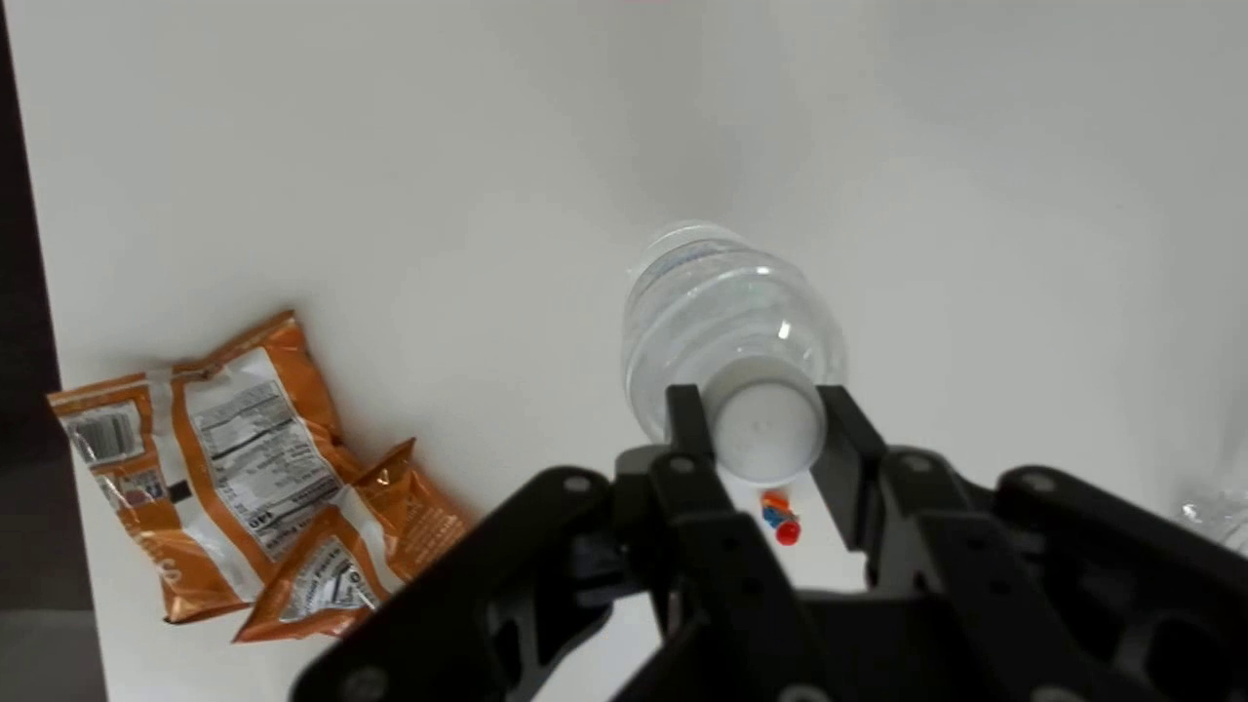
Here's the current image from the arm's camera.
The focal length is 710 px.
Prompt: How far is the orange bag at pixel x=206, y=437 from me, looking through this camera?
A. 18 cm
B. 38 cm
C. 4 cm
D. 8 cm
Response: B

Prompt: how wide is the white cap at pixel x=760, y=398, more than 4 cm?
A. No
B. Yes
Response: A

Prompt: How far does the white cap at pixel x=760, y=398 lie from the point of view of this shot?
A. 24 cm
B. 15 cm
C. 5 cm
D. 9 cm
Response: B

